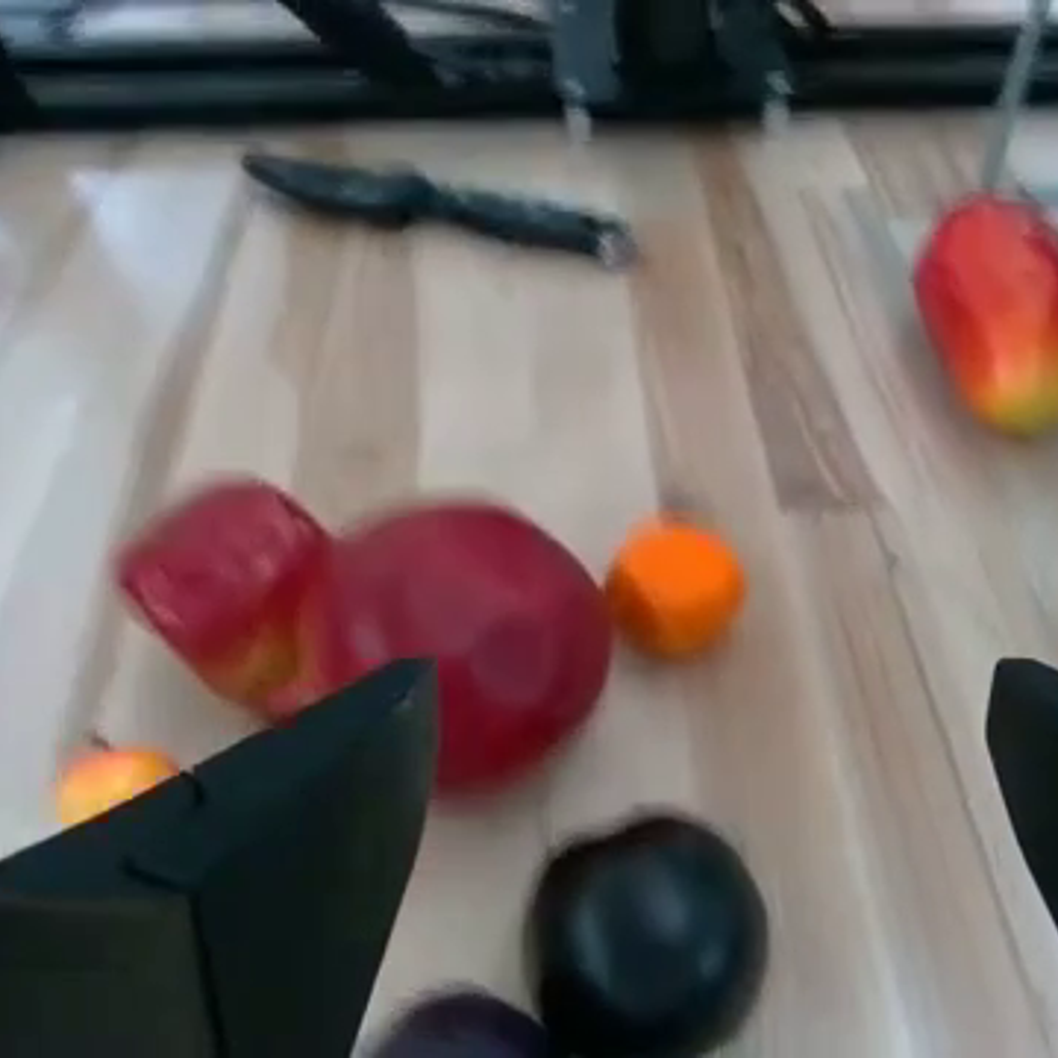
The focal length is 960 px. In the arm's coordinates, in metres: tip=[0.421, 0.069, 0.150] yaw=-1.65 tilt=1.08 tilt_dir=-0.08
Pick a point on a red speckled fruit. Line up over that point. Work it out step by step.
Red speckled fruit: at (1000, 292)
Spot straight below the gripper: (676, 1010)
Gap right in the picture: about 0.126 m
Gap up in the picture: about 0.242 m
Picture right, in the arm's axes = (cos(yaw), sin(yaw)) = (cos(-1.65), sin(-1.65)) = (-0.079, -0.997)
Picture up, in the arm's axes = (-sin(yaw), cos(yaw)) = (0.997, -0.079)
Move = gap right * picture right + gap up * picture up = 0.126 * (-0.079, -0.997) + 0.242 * (0.997, -0.079) = (0.231, -0.145) m
New position = tip + move = (0.421, 0.069) + (0.231, -0.145) = (0.652, -0.076) m
Length of the move = sqrt(0.231^2 + (-0.145)^2) = 0.273 m
Already lined up (within 0.02 m)? 0.273 >= 0.02, so no
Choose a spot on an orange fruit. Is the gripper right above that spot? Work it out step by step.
Orange fruit: at (674, 577)
Spot straight below the gripper: (676, 1010)
Gap right in the picture: about 0.003 m
Gap up in the picture: about 0.123 m
Picture right, in the arm's axes = (cos(yaw), sin(yaw)) = (cos(-1.65), sin(-1.65)) = (-0.079, -0.997)
Picture up, in the arm's axes = (-sin(yaw), cos(yaw)) = (0.997, -0.079)
Move = gap right * picture right + gap up * picture up = 0.003 * (-0.079, -0.997) + 0.123 * (0.997, -0.079) = (0.122, -0.013) m
New position = tip + move = (0.421, 0.069) + (0.122, -0.013) = (0.543, 0.056) m
Length of the move = sqrt(0.122^2 + (-0.013)^2) = 0.123 m
Lined up (within 0.02 m)? 0.123 >= 0.02, so no
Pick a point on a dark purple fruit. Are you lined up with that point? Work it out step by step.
Dark purple fruit: at (648, 921)
Spot straight below the gripper: (676, 1010)
Gap right in the picture: about -0.006 m
Gap up in the picture: about 0.017 m
Picture right, in the arm's axes = (cos(yaw), sin(yaw)) = (cos(-1.65), sin(-1.65)) = (-0.079, -0.997)
Picture up, in the arm's axes = (-sin(yaw), cos(yaw)) = (0.997, -0.079)
Move = gap right * picture right + gap up * picture up = -0.006 * (-0.079, -0.997) + 0.017 * (0.997, -0.079) = (0.017, 0.005) m
New position = tip + move = (0.421, 0.069) + (0.017, 0.005) = (0.438, 0.074) m
Length of the move = sqrt(0.017^2 + 0.005^2) = 0.018 m
Lined up (within 0.02 m)? 0.018 < 0.02, so yes
